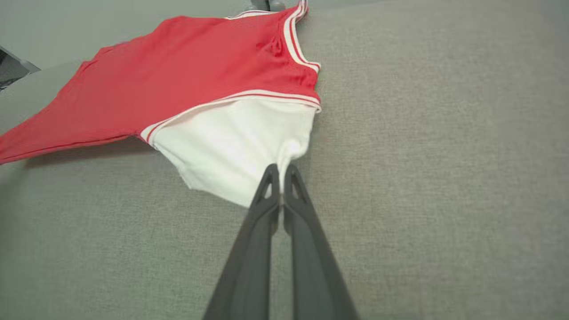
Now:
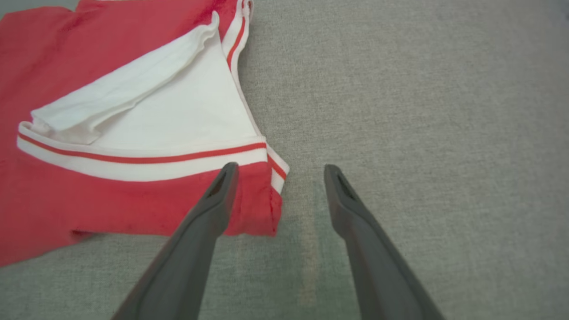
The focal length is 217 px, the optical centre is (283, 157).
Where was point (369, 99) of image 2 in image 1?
[386, 119]
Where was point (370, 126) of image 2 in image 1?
[384, 137]
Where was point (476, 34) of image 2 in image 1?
[481, 70]
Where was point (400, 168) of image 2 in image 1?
[404, 167]
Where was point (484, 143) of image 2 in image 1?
[475, 153]
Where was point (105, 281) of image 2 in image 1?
[202, 223]
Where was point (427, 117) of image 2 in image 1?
[430, 132]
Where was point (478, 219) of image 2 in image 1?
[463, 208]
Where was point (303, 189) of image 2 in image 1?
[333, 176]
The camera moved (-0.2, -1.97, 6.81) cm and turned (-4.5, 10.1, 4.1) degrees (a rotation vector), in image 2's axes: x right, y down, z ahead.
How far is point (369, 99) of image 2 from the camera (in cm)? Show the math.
Same point in image 1: (386, 119)
Lens distortion: small
Without the rotation = (386, 119) rotated by (4.5, -10.1, -4.1) degrees = (340, 98)
Shift in x = 340 − 369 = -29 px
Pixels from centre = 340 − 283 = 57 px
Depth = (focal length × move right − pixels from centre × move ahead) / shift = (217 × (-0.2) − 57 × 6.81) / (-29) = (-43.4 − 388.17) / (-29) = -431.57 / (-29) = 14.9 cm
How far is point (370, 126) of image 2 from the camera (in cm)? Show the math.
Same point in image 1: (384, 137)
Lens distortion: small
Without the rotation = (384, 137) rotated by (4.5, -10.1, -4.1) degrees = (339, 116)
Shift in x = 339 − 370 = -31 px
Pixels from centre = 339 − 283 = 56 px
Depth = (focal length × move right − pixels from centre × move ahead) / shift = (217 × (-0.2) − 56 × 6.81) / (-31) = (-43.4 − 381.36) / (-31) = -424.76 / (-31) = 13.7 cm
